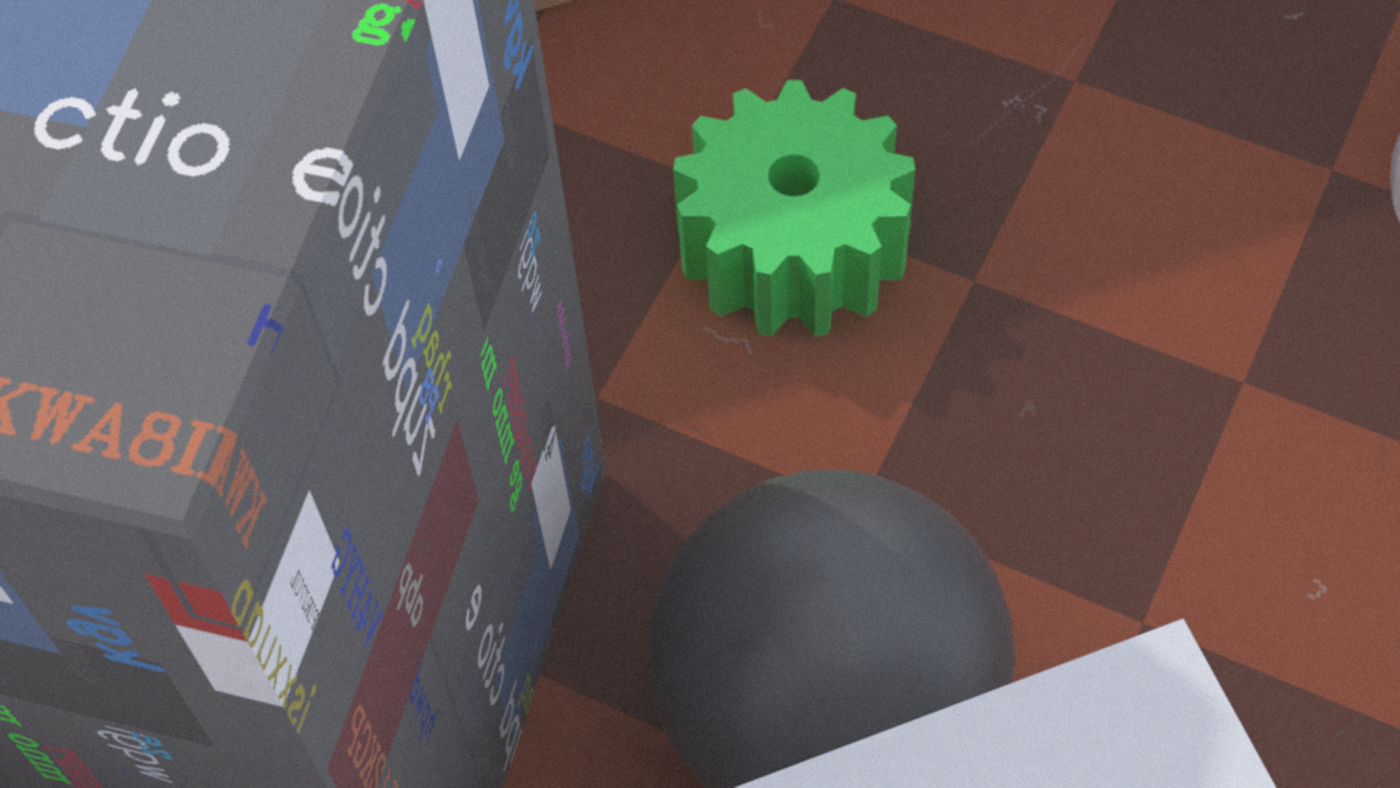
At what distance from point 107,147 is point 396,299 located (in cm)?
2.6

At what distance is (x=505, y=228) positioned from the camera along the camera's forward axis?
0.19m

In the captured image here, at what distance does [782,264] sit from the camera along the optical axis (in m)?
0.26

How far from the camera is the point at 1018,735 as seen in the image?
18.1cm

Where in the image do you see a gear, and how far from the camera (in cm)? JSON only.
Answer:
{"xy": [794, 208], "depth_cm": 26.4}

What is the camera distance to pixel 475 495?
201 millimetres

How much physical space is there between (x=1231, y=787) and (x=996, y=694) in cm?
2.1

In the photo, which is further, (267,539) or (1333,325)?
(1333,325)

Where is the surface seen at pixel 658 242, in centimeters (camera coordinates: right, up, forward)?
(-0.6, 2.0, 28.0)

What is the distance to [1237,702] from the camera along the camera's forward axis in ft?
0.80

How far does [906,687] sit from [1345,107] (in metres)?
0.12

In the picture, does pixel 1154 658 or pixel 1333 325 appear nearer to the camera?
pixel 1154 658

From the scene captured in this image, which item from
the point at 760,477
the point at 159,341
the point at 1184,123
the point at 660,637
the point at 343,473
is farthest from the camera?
the point at 1184,123

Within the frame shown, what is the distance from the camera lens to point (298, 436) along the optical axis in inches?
5.89

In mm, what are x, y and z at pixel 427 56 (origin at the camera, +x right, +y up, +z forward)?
(-21, 26, 160)

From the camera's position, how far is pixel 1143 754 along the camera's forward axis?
18.0 cm

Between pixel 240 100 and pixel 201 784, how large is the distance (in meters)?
0.07

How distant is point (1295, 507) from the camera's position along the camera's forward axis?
256mm
